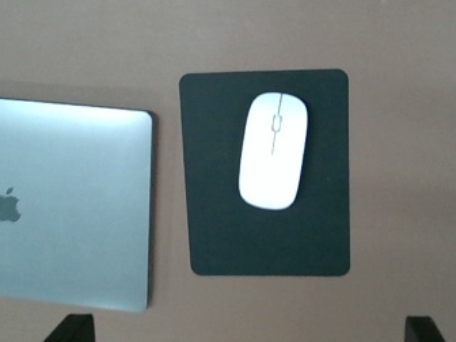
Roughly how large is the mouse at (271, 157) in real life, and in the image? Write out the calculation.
True size ~ 11.3 cm
Edge pixels: (264, 208), (282, 92)
Size in pixels = sqrt((282 - 264)**2 + (208 - 92)**2) = 117 px
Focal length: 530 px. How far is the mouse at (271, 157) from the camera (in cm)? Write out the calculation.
Distance from the camera = focal length * true size / size in pixels = 530 * 11.3 / 117 = 51.2 cm
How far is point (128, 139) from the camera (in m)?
0.514
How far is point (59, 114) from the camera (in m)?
0.516
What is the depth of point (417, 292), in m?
0.531
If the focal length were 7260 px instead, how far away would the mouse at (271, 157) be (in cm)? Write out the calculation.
Distance from the camera = focal length * true size / size in pixels = 7260 * 11.3 / 117 = 701.2 cm
